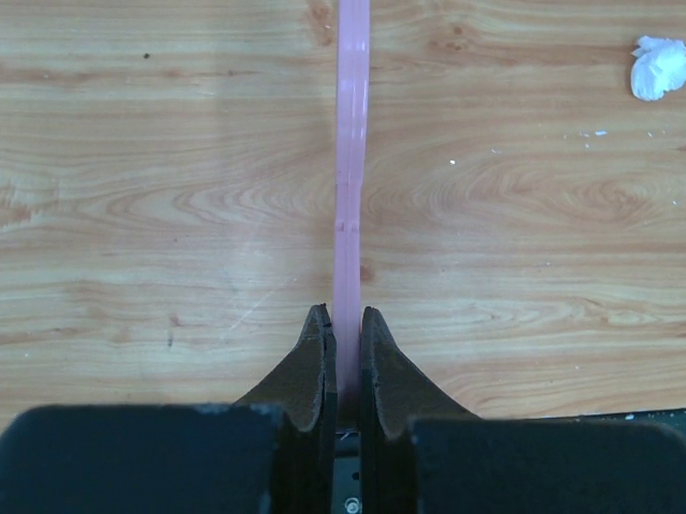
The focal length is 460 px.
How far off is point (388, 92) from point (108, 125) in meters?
0.184

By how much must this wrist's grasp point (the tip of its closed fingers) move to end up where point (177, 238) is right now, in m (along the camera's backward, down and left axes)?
(-0.162, -0.031, 0.112)

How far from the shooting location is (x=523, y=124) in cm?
32.0

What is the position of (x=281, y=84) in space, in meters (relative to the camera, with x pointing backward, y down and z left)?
(-0.306, -0.114, 0.040)

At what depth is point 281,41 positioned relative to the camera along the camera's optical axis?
30.3 cm

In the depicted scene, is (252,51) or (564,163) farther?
(564,163)

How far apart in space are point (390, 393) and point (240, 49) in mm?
283

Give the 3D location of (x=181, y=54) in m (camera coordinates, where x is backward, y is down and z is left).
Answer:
(-0.299, -0.130, 0.103)

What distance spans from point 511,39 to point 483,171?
92mm

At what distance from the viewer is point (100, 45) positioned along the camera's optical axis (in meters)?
0.295

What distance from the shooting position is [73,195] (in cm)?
30.3

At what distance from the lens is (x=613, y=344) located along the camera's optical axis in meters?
0.342

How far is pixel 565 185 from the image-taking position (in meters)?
0.327

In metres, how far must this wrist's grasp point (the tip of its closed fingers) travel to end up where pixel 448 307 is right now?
0.196

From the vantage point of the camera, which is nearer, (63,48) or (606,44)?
(63,48)

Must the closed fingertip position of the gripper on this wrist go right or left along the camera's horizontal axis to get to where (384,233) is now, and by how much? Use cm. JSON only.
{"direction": "right", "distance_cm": 2.6}

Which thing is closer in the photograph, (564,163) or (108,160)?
(108,160)

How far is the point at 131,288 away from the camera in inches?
12.28

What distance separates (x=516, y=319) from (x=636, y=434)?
1.056ft

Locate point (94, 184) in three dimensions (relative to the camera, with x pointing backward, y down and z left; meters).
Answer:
(-0.303, -0.047, 0.161)

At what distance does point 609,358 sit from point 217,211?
1.006 feet

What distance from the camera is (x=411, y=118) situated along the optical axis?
314mm

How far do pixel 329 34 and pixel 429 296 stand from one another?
0.189m

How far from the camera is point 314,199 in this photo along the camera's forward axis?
31.5cm

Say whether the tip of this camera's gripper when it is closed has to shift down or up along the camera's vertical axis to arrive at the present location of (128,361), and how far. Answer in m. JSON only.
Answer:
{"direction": "down", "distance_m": 0.052}
